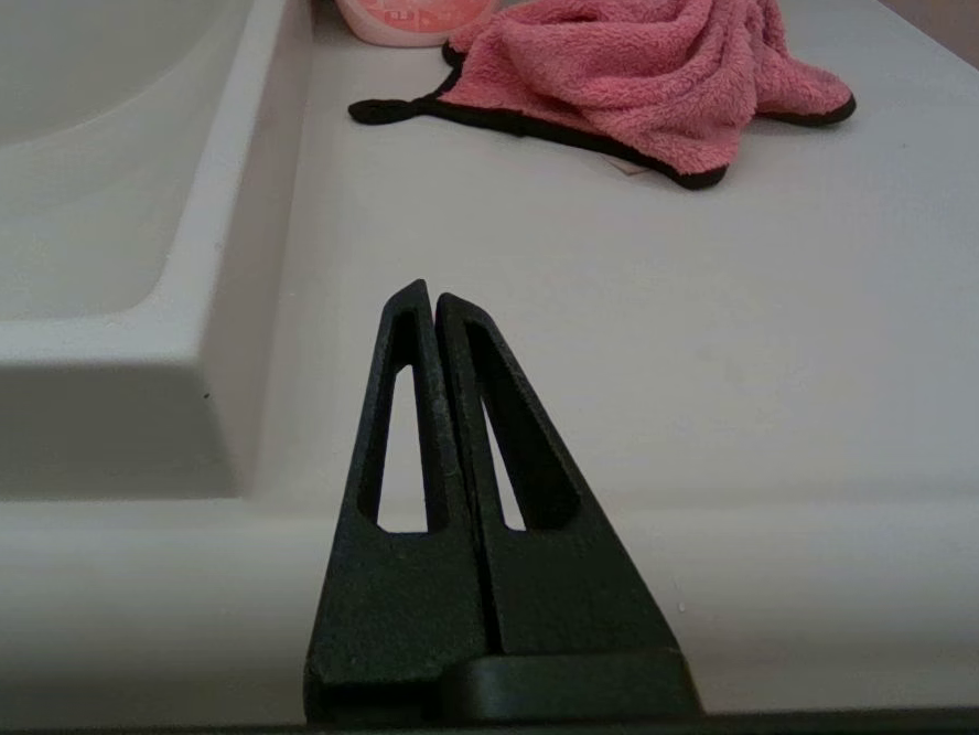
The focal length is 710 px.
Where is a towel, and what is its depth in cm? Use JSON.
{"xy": [649, 66], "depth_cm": 30.0}
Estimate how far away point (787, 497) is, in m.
0.197
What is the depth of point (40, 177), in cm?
39.8
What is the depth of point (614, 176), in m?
0.309
